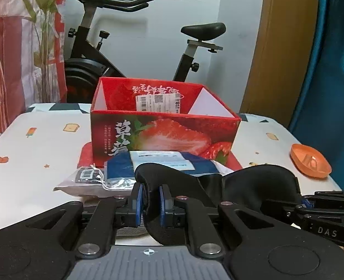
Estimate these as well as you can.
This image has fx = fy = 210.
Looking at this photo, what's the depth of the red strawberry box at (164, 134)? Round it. About 40 cm.
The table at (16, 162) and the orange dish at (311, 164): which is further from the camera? The orange dish.
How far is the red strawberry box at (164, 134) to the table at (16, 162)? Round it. About 34 cm.
